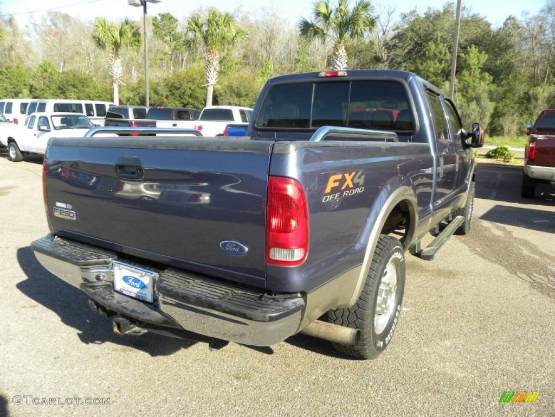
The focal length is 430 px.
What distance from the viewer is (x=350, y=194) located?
8.14 feet

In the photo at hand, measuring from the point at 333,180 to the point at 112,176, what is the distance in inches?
53.9

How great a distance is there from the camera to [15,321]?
11.8 feet

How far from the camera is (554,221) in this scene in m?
7.55

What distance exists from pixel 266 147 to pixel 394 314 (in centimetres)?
188

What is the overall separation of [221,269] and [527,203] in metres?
8.92

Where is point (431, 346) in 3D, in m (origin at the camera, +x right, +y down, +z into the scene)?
(1.17, 1.05, 3.30)

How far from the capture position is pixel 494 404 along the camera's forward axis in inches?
104

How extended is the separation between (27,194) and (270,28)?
169 feet

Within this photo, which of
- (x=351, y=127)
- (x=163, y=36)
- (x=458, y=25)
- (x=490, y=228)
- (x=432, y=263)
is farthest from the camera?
(x=163, y=36)

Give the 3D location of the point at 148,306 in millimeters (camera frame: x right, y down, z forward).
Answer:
(-758, 574, 2547)

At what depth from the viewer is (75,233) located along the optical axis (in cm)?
305

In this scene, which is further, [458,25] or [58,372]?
[458,25]

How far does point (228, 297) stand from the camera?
224 cm

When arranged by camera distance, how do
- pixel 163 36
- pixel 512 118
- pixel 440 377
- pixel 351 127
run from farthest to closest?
pixel 163 36
pixel 512 118
pixel 351 127
pixel 440 377

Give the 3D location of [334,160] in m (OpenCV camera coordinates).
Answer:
(0.31, -0.26, 2.34)

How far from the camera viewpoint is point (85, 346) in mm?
3236

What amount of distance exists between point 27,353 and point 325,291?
2.27 m

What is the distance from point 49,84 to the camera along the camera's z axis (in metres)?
34.6

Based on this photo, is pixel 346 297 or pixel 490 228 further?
pixel 490 228

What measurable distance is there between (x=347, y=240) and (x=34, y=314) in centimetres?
286

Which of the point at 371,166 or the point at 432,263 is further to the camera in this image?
the point at 432,263

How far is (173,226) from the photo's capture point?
246 cm
